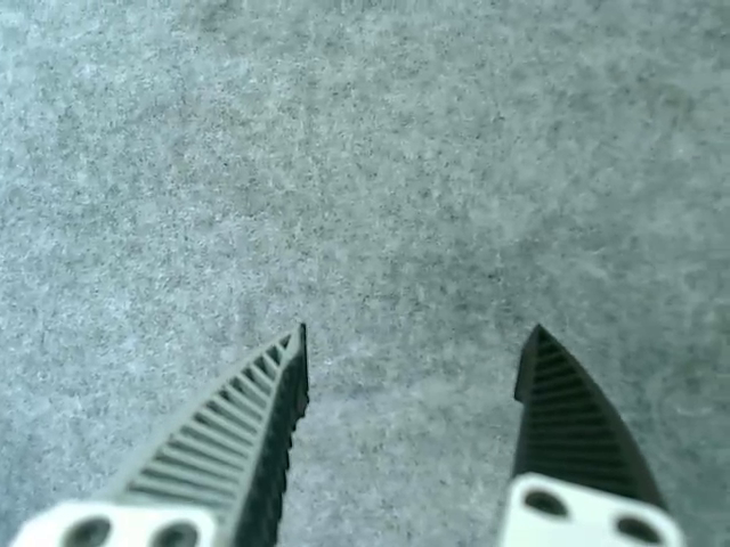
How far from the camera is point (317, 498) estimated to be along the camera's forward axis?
0.194 metres

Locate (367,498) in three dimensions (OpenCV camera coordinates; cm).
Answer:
(0.2, 8.3, 19.2)

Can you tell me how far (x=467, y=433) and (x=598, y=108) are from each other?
0.419 ft

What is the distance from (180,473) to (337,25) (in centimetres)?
17.8

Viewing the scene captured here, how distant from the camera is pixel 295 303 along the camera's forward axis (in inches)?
7.84

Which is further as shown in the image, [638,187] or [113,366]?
[113,366]

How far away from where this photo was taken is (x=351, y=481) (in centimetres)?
19.3

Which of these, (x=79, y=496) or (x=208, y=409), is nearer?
(x=208, y=409)

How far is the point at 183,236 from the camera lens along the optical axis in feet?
0.679

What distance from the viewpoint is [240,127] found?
204 mm

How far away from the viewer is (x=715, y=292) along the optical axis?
180 millimetres

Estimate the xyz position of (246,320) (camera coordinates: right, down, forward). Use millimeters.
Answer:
(-46, 18, 202)

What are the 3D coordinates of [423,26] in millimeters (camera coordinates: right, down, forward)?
(23, -96, 198)

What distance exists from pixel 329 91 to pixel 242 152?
42 mm

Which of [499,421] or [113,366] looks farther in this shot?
[113,366]

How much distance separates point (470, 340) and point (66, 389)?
163 millimetres

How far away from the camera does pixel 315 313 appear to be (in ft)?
0.650

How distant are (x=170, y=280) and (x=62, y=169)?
0.067 metres

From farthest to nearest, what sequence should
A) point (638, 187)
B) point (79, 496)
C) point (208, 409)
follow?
point (79, 496), point (638, 187), point (208, 409)

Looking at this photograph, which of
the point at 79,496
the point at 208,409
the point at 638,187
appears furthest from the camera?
the point at 79,496

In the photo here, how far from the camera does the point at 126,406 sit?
0.206 m

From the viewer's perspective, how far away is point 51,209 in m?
0.215

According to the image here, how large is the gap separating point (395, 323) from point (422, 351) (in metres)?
0.015
